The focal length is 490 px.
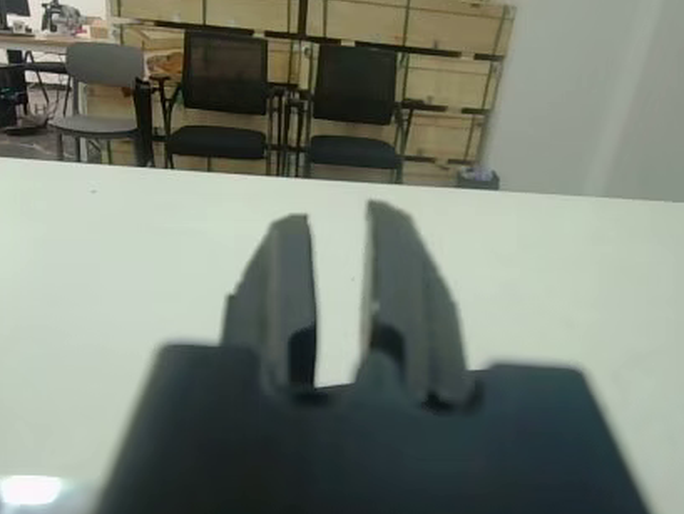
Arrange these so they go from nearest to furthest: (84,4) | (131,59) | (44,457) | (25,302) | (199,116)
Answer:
(44,457)
(25,302)
(131,59)
(199,116)
(84,4)

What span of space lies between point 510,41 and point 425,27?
41.7 cm

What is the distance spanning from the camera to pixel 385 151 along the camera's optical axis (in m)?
2.372

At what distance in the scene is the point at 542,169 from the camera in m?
2.524

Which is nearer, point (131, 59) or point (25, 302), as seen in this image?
point (25, 302)

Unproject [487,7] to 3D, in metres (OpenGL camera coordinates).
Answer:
(0.710, 1.219, -2.433)

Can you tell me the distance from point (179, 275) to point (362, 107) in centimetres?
220.1

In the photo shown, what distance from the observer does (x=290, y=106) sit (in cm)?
244.5

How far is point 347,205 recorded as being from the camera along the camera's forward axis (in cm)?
55.2

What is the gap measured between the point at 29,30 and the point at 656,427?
3.416 metres

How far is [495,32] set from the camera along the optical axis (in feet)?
8.115

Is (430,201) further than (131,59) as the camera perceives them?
No

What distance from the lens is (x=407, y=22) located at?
247.2 cm

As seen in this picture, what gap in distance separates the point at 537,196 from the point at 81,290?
550 millimetres

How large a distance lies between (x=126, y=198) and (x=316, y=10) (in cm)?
227.6

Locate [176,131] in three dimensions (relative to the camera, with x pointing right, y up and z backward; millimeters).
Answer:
(-791, 600, -2360)

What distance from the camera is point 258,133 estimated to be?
2401mm

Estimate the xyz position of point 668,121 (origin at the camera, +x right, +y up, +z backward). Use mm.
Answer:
(1486, 618, -2263)

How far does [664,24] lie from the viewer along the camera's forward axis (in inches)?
83.64

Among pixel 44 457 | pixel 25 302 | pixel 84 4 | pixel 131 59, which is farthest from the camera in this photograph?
pixel 84 4

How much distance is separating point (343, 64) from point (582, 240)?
80.78 inches

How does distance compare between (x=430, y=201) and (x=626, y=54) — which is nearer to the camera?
(x=430, y=201)

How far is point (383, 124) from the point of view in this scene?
2469 millimetres
